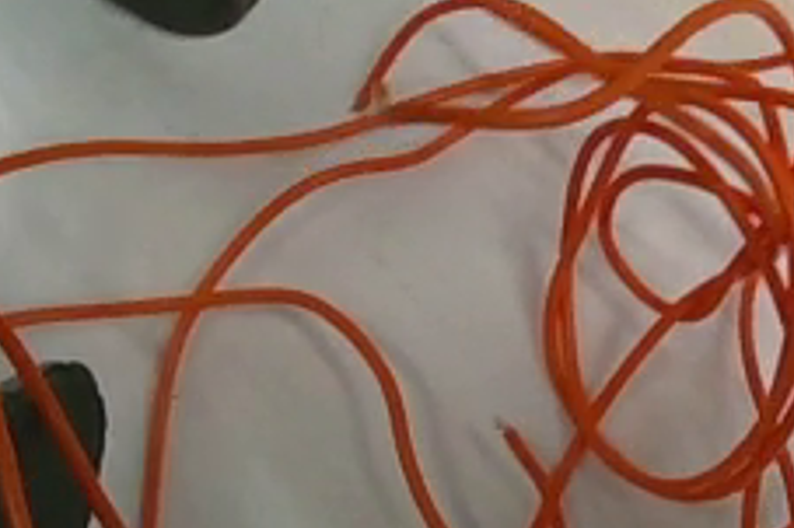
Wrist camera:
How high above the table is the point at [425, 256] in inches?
0.0 inches

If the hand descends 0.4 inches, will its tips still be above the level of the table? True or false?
true

